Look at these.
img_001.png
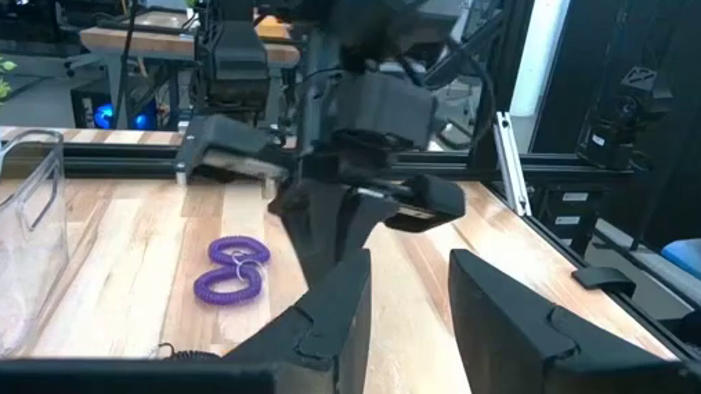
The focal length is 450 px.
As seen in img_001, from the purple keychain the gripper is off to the right.
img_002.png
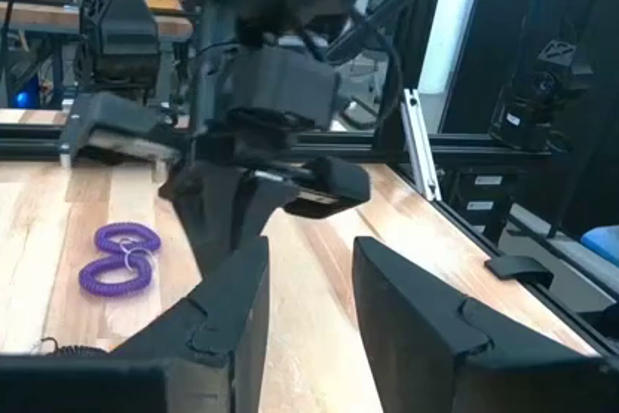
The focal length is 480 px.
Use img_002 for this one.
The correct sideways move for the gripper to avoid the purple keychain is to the right.
